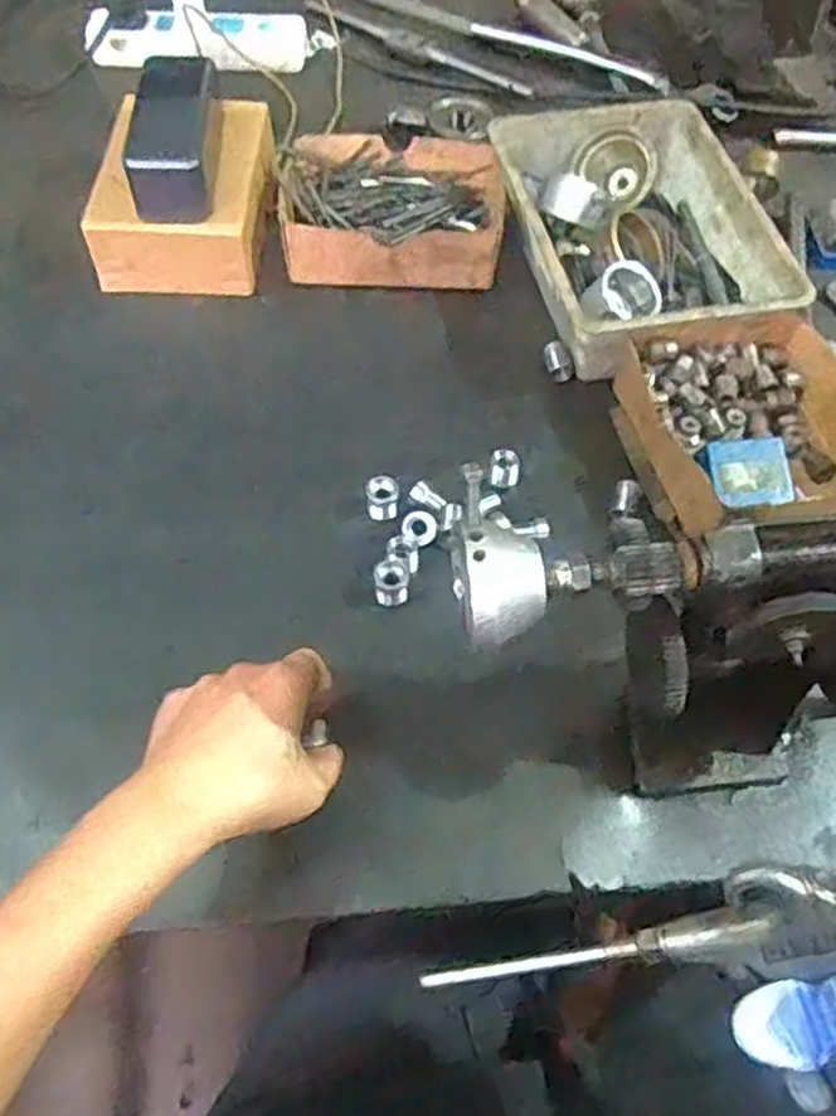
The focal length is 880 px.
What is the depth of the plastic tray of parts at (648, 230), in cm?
67.4
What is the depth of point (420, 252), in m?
0.68
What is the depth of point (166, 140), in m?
0.62
